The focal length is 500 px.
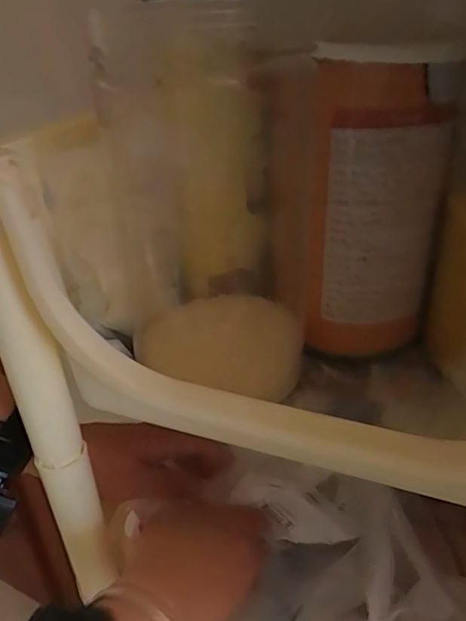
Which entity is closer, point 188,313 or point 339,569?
point 188,313

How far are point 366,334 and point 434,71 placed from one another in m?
0.141

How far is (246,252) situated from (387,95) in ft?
0.412

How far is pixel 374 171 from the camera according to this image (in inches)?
9.61

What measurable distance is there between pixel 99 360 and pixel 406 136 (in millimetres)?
177

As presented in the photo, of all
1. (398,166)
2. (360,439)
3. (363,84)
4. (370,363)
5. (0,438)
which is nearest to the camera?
(360,439)

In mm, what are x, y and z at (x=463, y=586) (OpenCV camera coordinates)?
(128, 154, 275)

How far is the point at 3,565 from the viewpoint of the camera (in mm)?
1184

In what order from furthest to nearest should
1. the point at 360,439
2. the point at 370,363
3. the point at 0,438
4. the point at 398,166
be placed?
1. the point at 0,438
2. the point at 370,363
3. the point at 398,166
4. the point at 360,439

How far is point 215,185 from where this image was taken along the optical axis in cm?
31.8

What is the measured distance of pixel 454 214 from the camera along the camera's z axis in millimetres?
260

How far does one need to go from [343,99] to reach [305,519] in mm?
299

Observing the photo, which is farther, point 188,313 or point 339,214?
point 188,313

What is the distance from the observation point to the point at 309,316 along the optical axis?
0.963 feet

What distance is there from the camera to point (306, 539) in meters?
0.382

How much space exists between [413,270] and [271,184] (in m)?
0.096

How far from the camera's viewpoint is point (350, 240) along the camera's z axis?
0.264m

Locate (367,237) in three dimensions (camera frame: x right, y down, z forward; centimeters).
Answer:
(7.1, -3.9, 26.1)

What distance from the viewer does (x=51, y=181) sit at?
0.275 meters

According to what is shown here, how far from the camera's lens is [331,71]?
220 millimetres

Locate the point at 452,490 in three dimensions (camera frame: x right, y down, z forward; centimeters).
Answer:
(8.4, 6.9, 18.8)

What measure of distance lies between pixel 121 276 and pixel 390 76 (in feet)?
0.540
